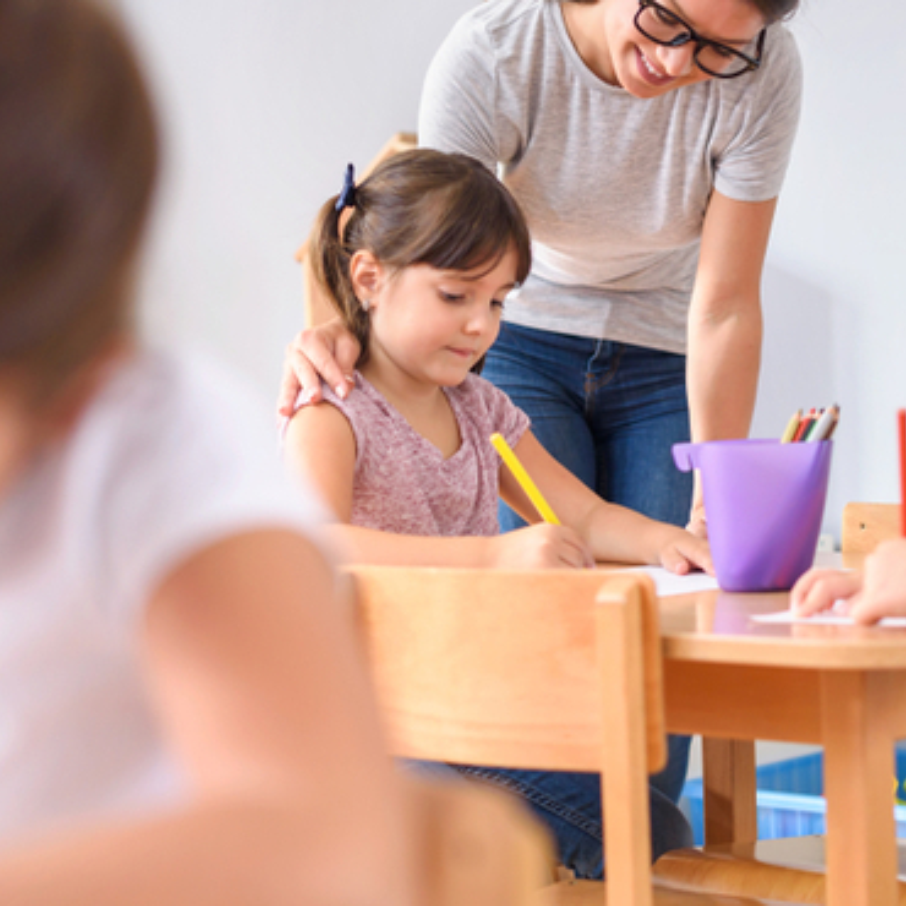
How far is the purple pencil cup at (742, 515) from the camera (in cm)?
119.7
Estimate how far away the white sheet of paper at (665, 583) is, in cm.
130.0
